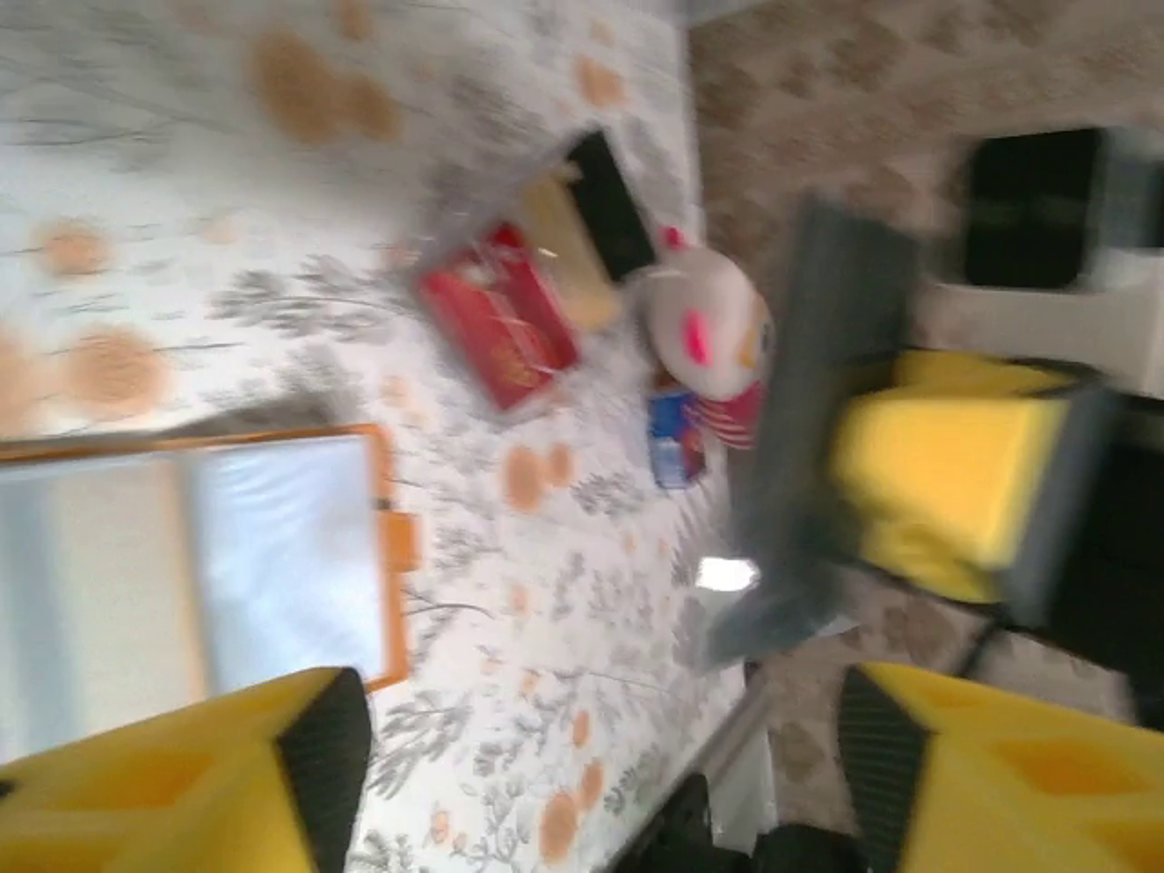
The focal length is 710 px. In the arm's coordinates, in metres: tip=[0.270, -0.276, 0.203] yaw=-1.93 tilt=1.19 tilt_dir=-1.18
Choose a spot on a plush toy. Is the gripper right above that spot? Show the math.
Plush toy: pixel (710, 322)
Going straight down, the gripper lands: left of the image
Offset right in the image ≈ 0.366 m
Offset up in the image ≈ 0.206 m
Image right, in the arm's axes = (cos(yaw), sin(yaw)) = (cos(-1.93), sin(-1.93)) = (-0.352, -0.936)
Image up, in the arm's axes = (-sin(yaw), cos(yaw)) = (0.936, -0.352)
Move = offset right × image right + offset up × image up = 0.366 × (-0.352, -0.936) + 0.206 × (0.936, -0.352) = (0.064, -0.415) m
New position = tip + move = (0.270, -0.276) + (0.064, -0.415) = (0.334, -0.691) m
Length of the move = √(0.064² + (-0.415)²) = 0.420 m
Lined up (within 0.02 m)? 0.420 ≥ 0.02, so no
